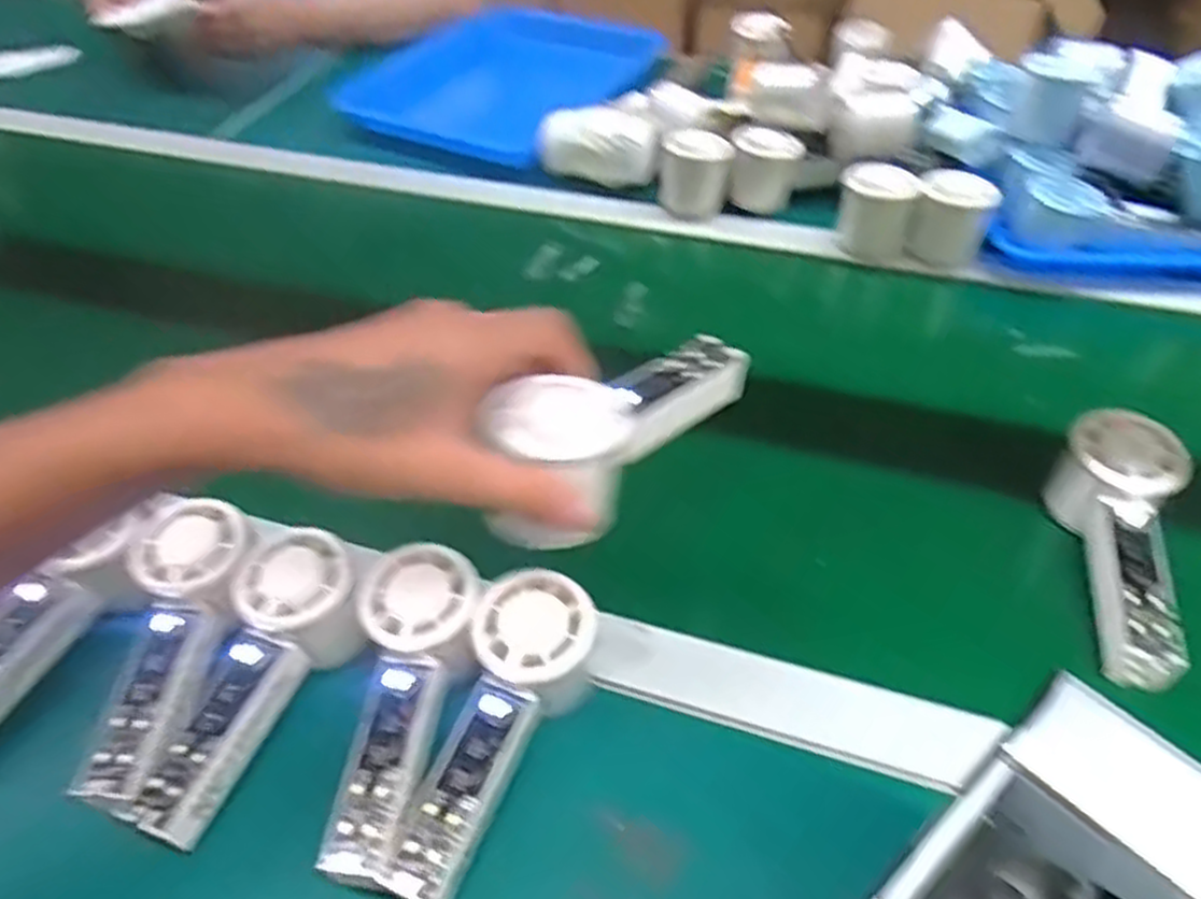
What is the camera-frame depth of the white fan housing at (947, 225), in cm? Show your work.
Opposite edges: (965, 171), (940, 269)
Real size parallel to the image plane ≈ 8.3 cm
Size in the image = √((965 − 940)² + (269 − 171)²) = 101 px
Focal length ≈ 840 px
Depth = focal length × real size / size in the image = 840 × 8.3 / 101 = 69.0 cm
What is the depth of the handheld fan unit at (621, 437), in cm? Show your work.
Opposite edges: (477, 428), (750, 362)
Real size parallel to the image plane ≈ 13.3 cm
Size in the image = √((750 − 477)² + (428 − 362)²) = 281 px
Depth = focal length × real size / size in the image = 840 × 13.3 / 281 = 39.8 cm
